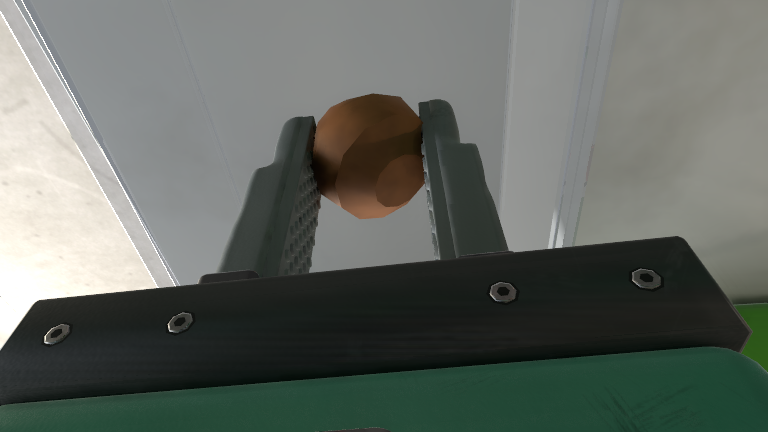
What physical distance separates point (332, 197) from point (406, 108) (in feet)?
0.112

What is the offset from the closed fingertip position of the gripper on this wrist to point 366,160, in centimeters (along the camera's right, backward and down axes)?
(0.0, 2.8, 1.2)

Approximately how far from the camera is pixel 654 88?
0.263 meters

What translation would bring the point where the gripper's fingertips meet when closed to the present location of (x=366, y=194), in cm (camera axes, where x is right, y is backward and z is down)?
(0.0, 2.3, 2.1)

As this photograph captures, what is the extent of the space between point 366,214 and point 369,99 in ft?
0.112

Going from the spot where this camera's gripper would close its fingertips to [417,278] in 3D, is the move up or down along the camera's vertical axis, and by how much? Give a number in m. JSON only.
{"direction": "down", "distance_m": 0.037}

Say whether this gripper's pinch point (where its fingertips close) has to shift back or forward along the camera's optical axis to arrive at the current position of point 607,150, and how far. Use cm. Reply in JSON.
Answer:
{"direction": "forward", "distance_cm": 12.4}

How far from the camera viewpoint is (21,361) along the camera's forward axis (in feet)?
0.245

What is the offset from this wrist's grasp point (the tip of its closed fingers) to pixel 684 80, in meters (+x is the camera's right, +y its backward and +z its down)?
(0.166, -0.097, -0.046)

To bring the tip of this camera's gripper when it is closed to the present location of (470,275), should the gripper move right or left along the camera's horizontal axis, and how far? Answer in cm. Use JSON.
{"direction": "right", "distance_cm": 1.8}

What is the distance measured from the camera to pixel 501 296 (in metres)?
0.072

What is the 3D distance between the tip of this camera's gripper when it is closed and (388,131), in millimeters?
29

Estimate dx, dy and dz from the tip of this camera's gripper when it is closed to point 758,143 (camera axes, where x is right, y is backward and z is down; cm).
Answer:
(22.5, -12.2, -1.5)

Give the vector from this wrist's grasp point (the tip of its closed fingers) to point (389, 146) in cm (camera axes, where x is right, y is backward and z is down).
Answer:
(0.6, 2.8, 0.8)

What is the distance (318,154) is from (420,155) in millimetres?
30

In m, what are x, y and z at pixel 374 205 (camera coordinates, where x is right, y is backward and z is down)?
(-0.003, -0.143, -0.003)

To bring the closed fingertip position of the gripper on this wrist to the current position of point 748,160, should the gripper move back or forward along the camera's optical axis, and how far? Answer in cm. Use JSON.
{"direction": "forward", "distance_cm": 13.0}

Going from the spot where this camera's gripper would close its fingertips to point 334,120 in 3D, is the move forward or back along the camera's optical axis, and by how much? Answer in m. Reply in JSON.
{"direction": "back", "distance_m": 0.024}

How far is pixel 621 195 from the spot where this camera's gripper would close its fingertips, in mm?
213

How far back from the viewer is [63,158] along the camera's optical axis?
4.588ft
